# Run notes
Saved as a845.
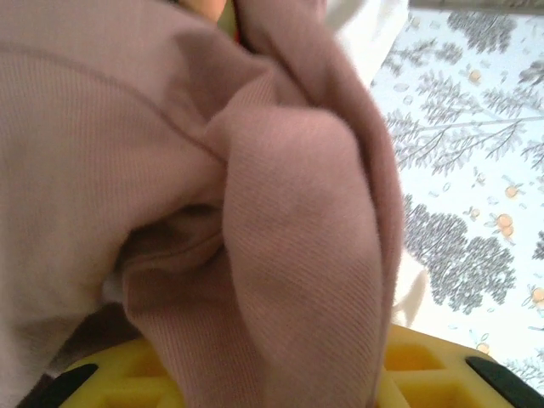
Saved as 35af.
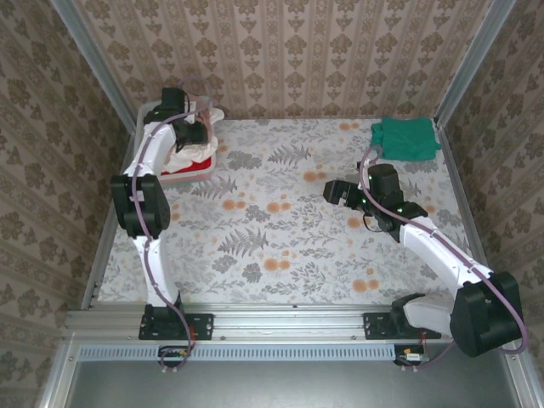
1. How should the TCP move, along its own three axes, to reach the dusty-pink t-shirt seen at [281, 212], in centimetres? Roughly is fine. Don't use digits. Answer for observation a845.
Zero centimetres to the left, five centimetres up, two centimetres back
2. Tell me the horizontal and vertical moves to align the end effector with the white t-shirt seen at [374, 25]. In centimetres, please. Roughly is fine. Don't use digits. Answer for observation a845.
Four centimetres to the right, eight centimetres up
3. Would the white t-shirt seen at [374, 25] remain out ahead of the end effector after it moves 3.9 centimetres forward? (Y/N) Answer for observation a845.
Y
